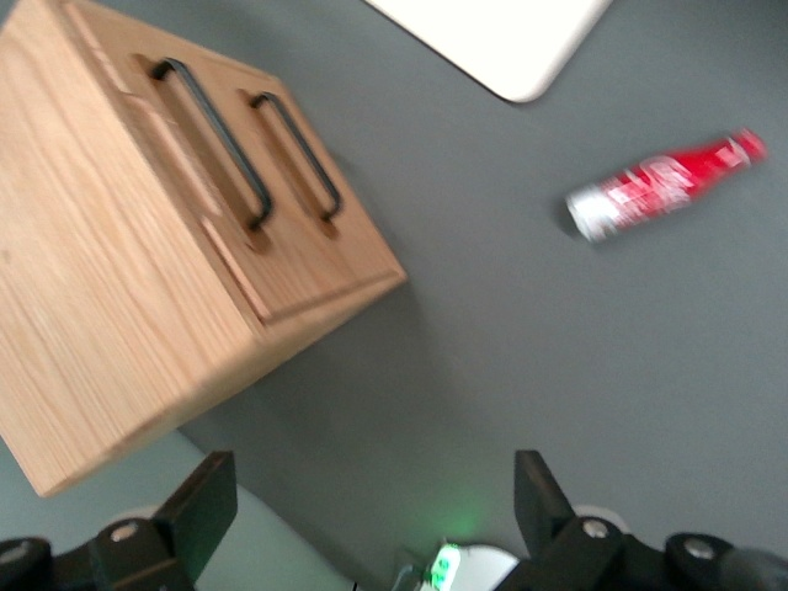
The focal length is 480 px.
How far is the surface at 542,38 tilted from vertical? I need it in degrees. 90°
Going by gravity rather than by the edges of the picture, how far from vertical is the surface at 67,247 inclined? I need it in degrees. 87°
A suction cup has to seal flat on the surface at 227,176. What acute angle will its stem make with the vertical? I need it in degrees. 77°
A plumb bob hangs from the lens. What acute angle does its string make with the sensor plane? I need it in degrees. 66°
